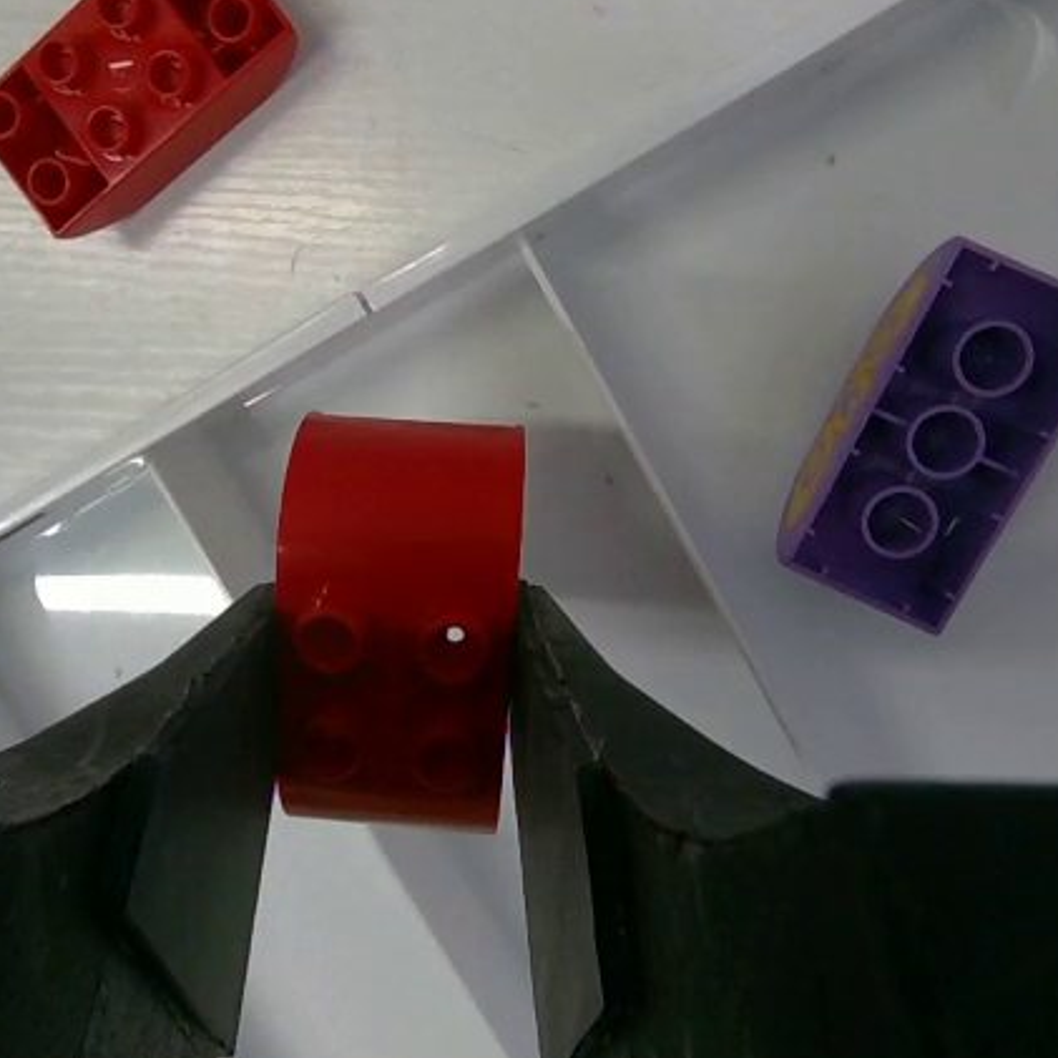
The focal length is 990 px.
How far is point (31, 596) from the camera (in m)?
0.22
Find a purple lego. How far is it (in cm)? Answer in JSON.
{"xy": [953, 433], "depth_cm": 17.3}
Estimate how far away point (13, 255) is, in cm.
21.6
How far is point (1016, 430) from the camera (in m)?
0.17
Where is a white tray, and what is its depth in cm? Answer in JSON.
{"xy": [49, 581], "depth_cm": 22.2}
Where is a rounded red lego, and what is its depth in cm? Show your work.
Pixel: (400, 571)
Edge pixels: (382, 820), (407, 421)
Size in the image = sqrt((407 - 382)^2 + (820 - 421)^2) = 400 px
Real size ≈ 5.7 cm
Distance = focal length * real size / size in the image = 990 * 5.7 / 400 = 14.1 cm
